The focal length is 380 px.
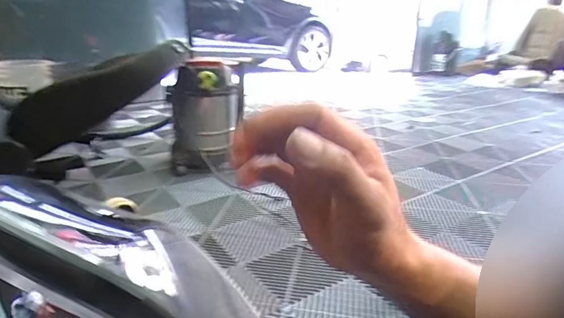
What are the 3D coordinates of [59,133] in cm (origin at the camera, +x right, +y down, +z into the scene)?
(-71.7, -8.3, 123.9)

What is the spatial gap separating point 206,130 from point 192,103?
119 millimetres

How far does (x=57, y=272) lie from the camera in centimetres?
20.0

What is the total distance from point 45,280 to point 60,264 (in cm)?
1.0

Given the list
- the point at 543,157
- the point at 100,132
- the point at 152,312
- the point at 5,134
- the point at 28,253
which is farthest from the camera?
the point at 100,132

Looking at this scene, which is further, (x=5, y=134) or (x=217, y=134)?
(x=217, y=134)

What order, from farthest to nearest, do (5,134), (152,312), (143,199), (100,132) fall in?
(100,132)
(143,199)
(5,134)
(152,312)

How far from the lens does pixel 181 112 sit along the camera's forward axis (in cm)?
144.1

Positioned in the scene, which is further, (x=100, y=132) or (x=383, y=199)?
(x=100, y=132)

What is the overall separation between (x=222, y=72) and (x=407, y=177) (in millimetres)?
812

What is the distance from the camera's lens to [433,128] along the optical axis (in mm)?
2018

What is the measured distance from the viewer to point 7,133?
1201mm

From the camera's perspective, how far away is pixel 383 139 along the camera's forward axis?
1893mm

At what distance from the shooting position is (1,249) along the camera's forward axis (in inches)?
7.41

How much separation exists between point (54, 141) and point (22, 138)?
8.9 cm

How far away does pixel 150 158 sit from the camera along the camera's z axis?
168.0cm

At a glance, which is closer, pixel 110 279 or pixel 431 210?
pixel 110 279

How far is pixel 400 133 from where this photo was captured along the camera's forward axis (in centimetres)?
200.1

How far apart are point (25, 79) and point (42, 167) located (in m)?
0.737

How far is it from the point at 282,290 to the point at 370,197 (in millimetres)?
739

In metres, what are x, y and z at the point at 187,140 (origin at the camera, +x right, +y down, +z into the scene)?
(-0.371, -0.072, 1.511)

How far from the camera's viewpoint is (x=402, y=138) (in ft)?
6.298

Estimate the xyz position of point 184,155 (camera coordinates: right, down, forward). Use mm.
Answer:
(-393, -13, 1556)
